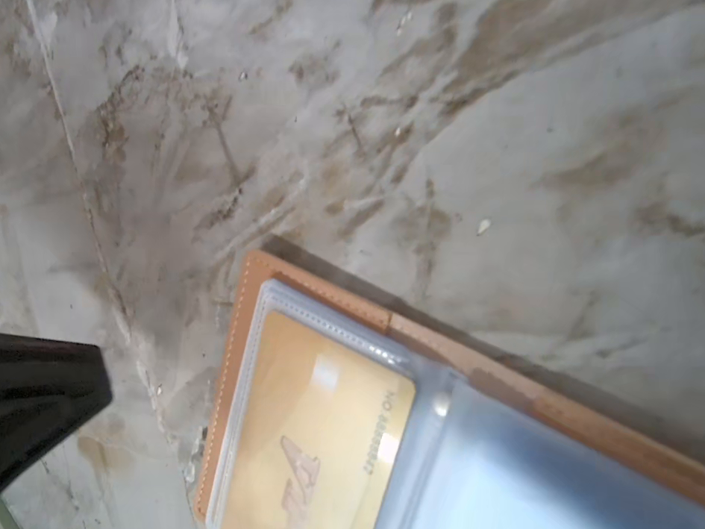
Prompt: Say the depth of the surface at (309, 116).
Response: About 16.7 centimetres from the camera.

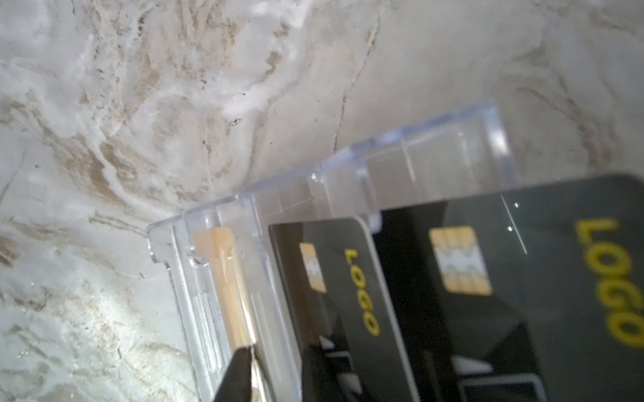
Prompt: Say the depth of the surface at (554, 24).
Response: About 15.4 centimetres from the camera.

